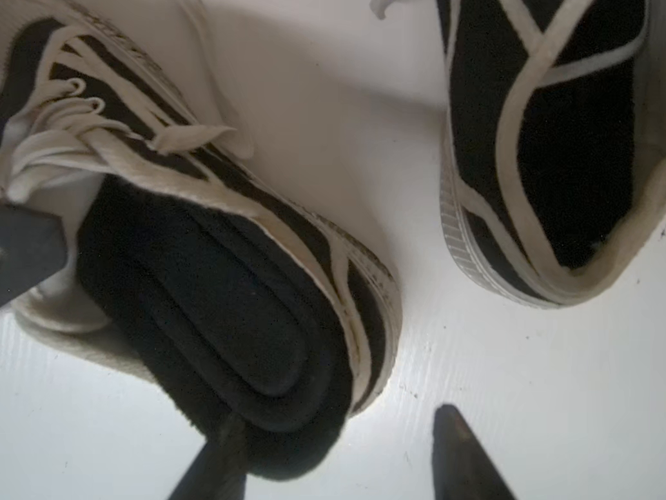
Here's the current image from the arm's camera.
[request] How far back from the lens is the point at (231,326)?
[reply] About 5.7 inches.
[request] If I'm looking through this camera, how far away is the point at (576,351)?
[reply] About 9.2 inches.
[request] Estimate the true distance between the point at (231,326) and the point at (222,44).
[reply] About 5.2 inches.
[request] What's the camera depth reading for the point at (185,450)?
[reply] About 9.9 inches.
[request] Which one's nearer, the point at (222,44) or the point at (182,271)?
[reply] The point at (182,271).
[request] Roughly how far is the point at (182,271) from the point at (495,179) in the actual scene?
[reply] About 4.4 inches.
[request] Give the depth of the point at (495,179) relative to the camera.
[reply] About 5.7 inches.
